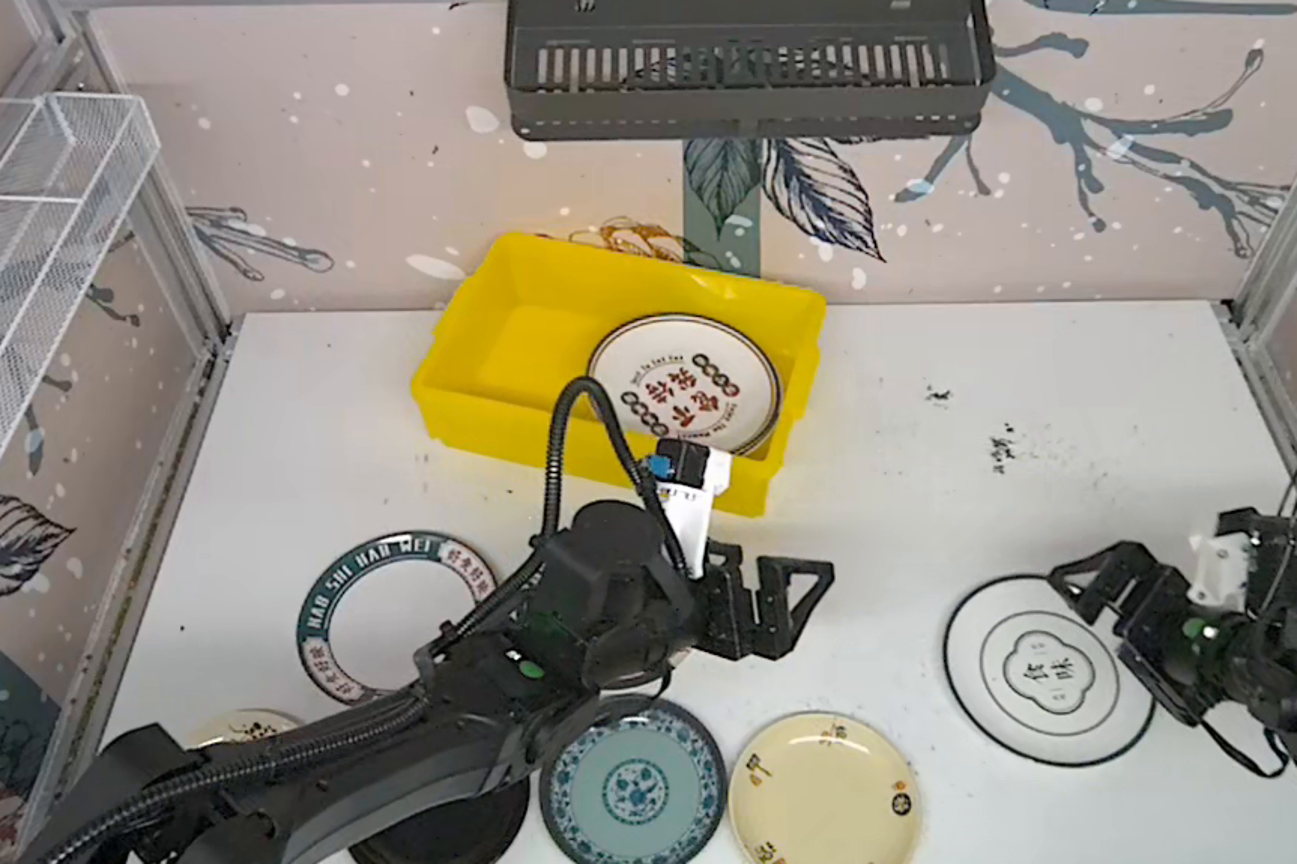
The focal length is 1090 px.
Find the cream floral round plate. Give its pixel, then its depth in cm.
(827, 803), 87.5 cm
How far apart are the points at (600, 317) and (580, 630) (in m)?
0.624
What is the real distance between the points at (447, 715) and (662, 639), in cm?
17.9
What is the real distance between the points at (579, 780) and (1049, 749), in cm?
38.6
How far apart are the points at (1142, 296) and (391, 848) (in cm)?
99.7
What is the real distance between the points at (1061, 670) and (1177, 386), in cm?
40.8
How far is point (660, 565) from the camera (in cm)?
65.5
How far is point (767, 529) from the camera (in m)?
1.085
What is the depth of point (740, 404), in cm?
114.2
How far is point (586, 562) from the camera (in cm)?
63.5
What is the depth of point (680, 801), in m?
0.885
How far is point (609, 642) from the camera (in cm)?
68.9
